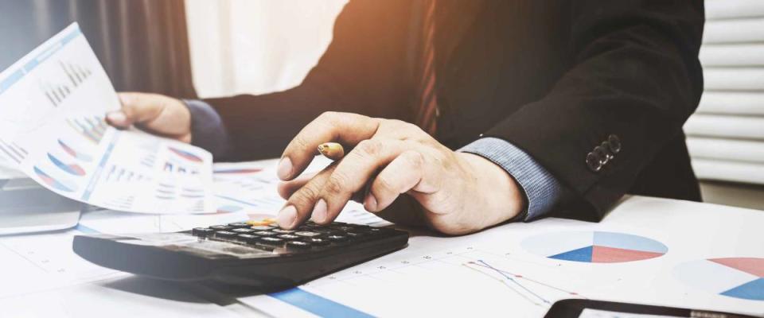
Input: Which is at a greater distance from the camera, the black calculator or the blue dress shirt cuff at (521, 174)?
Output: blue dress shirt cuff
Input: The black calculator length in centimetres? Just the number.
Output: 16.9
